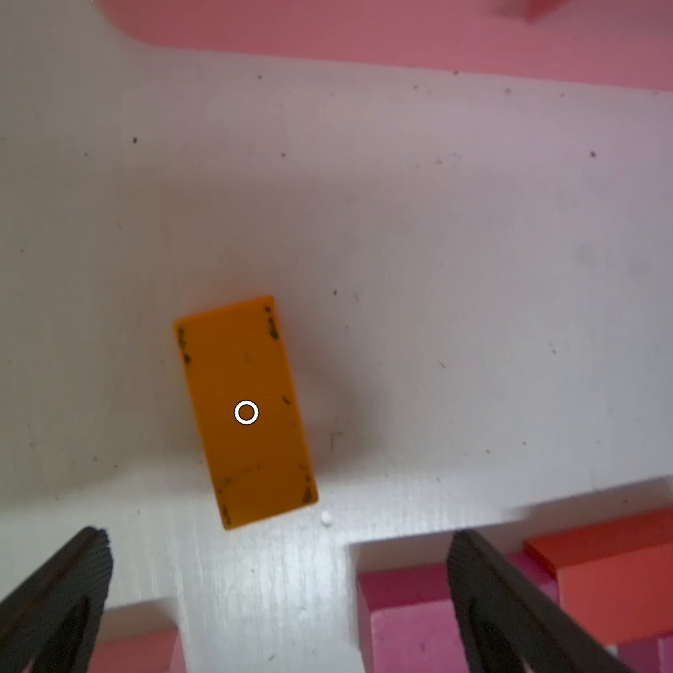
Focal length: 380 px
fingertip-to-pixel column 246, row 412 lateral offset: 1.0 cm to the left
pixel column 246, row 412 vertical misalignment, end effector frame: 2.4 cm up
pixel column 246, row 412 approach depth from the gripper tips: 2.1 cm
